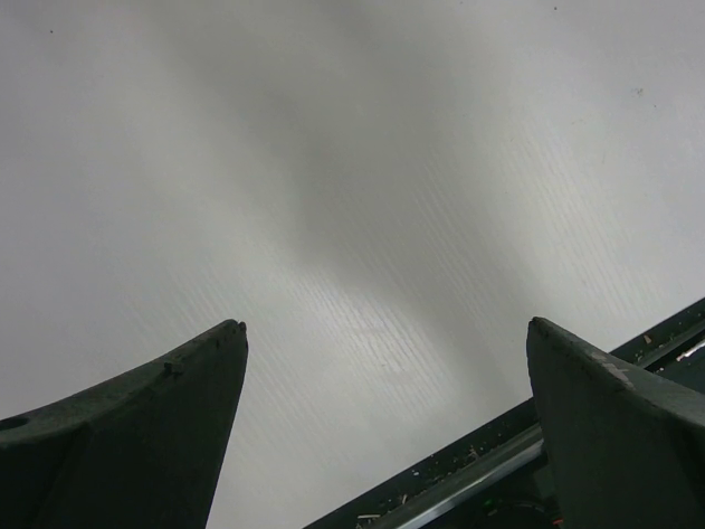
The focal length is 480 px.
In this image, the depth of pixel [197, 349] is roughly 12 centimetres.
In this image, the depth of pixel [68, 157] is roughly 30 centimetres.
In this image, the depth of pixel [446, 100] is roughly 29 centimetres.
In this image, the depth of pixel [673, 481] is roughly 7 centimetres.
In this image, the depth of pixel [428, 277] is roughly 31 centimetres.
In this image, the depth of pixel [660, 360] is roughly 32 centimetres.
